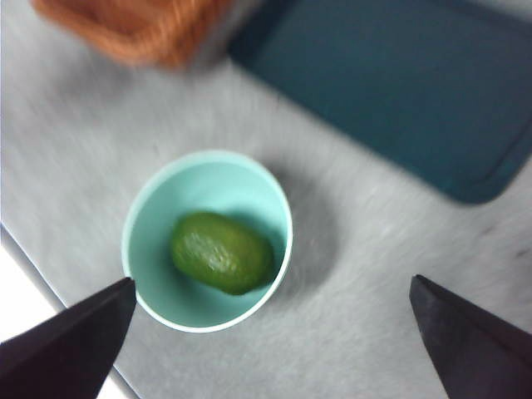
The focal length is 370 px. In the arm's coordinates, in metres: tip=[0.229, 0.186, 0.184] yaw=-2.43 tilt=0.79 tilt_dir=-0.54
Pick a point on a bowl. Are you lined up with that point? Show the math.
Bowl: at (137, 216)
Where the gripper would land if lowered vertically: (340, 318)
Offset right in the picture ~ -0.127 m
Offset up in the picture ~ 0.064 m
Picture right, in the arm's axes = (cos(yaw), sin(yaw)) = (cos(-2.43), sin(-2.43)) = (-0.757, -0.653)
Picture up, in the arm's axes = (-sin(yaw), cos(yaw)) = (0.653, -0.757)
Move = offset right * picture right + offset up * picture up = -0.127 * (-0.757, -0.653) + 0.064 * (0.653, -0.757) = (0.138, 0.034) m
New position = tip + move = (0.229, 0.186) + (0.138, 0.034) = (0.367, 0.220) m
Length of the move = sqrt(0.138**2 + 0.034**2) = 0.142 m
Lined up (within 0.02 m)? 0.142 >= 0.02, so no
